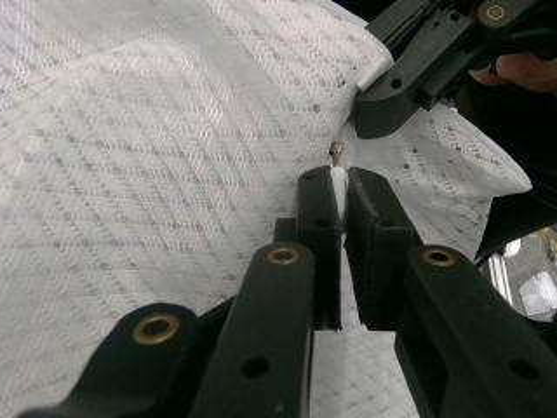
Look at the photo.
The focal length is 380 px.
the depth at point (185, 51)? A rough figure will do. Reply in plain English.

Point (185, 51) lies at roughly 138mm from the camera.

Camera-to-point (547, 274) range? A rough figure will do. Reply in plain English.

The estimated depth of point (547, 274) from the camera is 1256mm.

the depth at the white cloth at (119, 175)? A rough figure will do. Reply in plain English.

From where the picture was taken, the white cloth at (119, 175) is about 135mm away.

